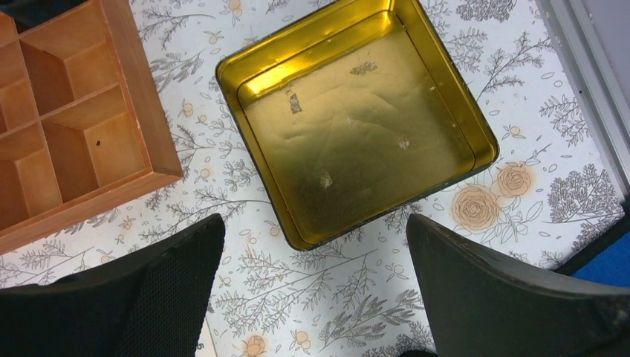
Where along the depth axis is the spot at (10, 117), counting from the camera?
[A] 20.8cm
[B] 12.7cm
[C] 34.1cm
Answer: [C] 34.1cm
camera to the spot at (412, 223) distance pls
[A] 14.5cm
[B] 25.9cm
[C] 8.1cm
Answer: [A] 14.5cm
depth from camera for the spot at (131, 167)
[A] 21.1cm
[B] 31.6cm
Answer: [B] 31.6cm
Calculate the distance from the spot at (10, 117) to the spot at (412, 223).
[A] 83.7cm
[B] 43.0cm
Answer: [B] 43.0cm
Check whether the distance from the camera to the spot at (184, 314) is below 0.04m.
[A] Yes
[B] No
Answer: [B] No
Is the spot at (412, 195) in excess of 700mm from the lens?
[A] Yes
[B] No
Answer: [B] No
